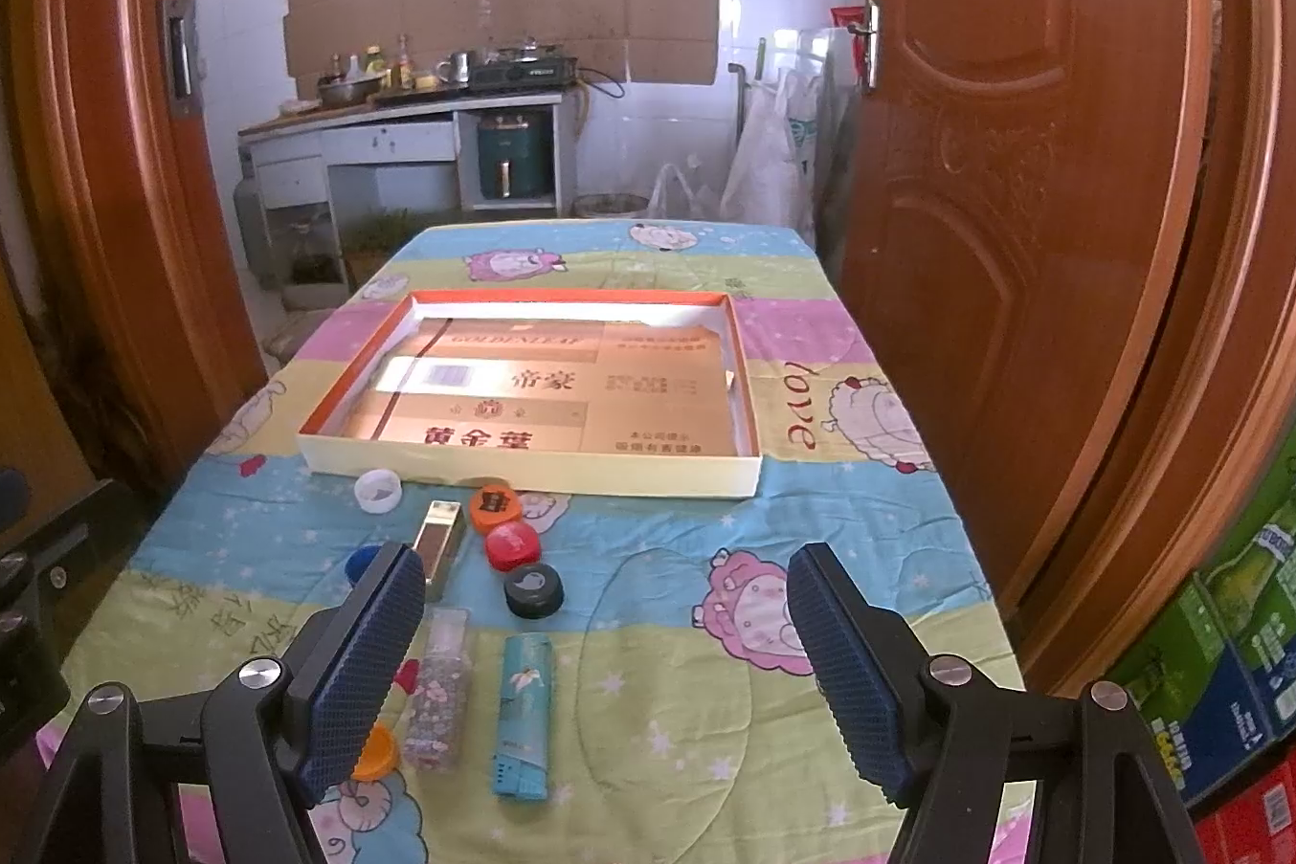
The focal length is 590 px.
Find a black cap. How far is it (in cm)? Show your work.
Location: (533, 591)
Edges: (505, 599), (562, 584)
Size in the image = √((562 − 505)² + (599 − 584)²) = 59 px
Actual size ≈ 2.9 cm
Distance from the camera = focal length × actual size / size in the image = 590 × 2.9 / 59 = 29.0 cm
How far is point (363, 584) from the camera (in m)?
0.09
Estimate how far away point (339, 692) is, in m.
0.07
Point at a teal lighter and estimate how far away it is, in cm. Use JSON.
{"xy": [527, 656], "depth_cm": 25.1}
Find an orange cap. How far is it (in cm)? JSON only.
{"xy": [379, 760], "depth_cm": 20.5}
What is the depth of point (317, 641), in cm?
7.6
